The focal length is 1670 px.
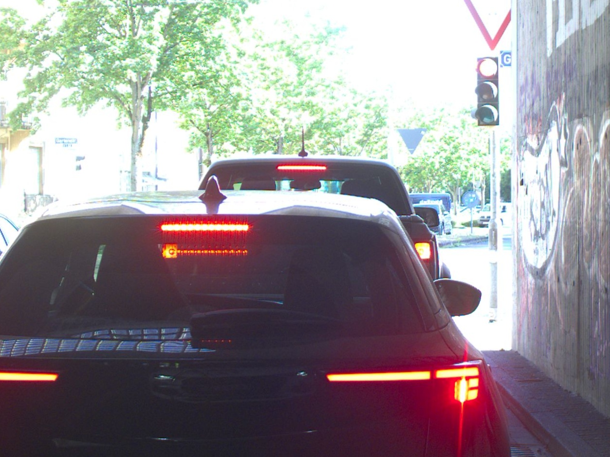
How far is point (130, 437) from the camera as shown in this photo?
14.3ft

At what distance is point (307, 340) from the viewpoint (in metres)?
4.43

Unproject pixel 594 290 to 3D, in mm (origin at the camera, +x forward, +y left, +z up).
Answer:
(11803, -2060, -443)

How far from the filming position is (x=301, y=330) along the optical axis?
4.45 metres

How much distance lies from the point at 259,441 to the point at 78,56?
54496 millimetres

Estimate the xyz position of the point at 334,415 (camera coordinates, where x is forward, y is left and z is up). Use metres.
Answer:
(4.34, -0.08, -0.48)

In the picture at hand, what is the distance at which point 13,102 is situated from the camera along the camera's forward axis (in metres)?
64.3

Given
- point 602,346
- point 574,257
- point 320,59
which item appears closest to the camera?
point 602,346

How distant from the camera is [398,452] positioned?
4.34 m

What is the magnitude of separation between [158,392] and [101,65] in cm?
4970

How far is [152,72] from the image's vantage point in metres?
58.6

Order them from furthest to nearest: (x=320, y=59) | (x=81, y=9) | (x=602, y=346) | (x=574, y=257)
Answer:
1. (x=320, y=59)
2. (x=81, y=9)
3. (x=574, y=257)
4. (x=602, y=346)

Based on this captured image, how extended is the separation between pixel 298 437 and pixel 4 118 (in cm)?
5931

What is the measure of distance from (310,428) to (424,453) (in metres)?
0.30

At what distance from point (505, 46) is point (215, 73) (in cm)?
4173

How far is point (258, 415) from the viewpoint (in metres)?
4.28

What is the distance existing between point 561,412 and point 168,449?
288 inches

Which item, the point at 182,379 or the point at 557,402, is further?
the point at 557,402

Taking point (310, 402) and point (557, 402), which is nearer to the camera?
point (310, 402)

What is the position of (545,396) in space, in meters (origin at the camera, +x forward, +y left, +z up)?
(12.25, -1.78, -1.23)

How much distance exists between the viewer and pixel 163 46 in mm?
54107

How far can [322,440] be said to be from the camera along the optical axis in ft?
14.2

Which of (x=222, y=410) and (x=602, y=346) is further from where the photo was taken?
(x=602, y=346)
